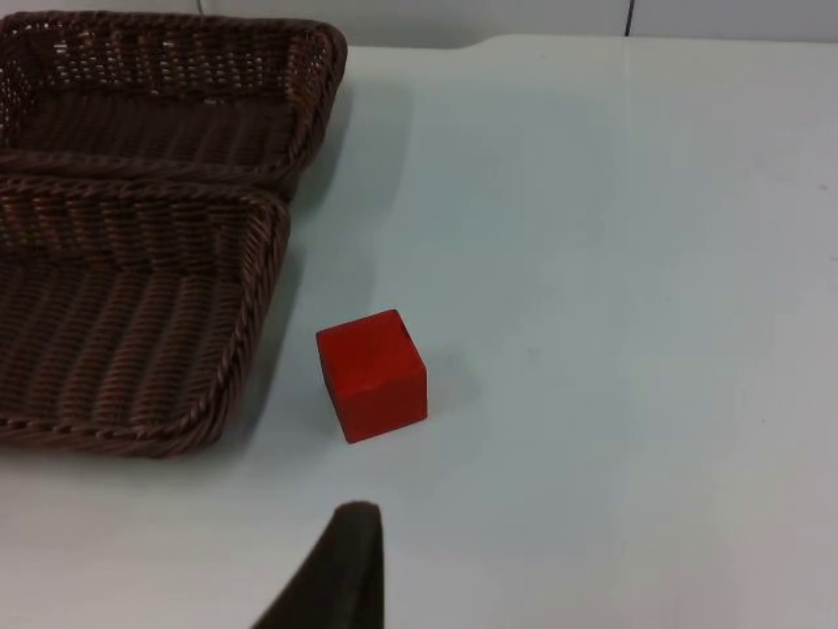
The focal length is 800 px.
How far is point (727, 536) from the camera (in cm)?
41.2
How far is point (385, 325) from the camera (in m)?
0.450
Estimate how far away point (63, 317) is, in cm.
51.3
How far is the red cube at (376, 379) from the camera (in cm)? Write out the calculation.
True span ≈ 6.7 cm
Opposite edges: (357, 319), (393, 431)
Span in the image = √((393 - 357)² + (431 - 319)²) = 118 px
Distance = focal length · true span / span in the image = 800 · 6.7 / 118 = 45.4 cm
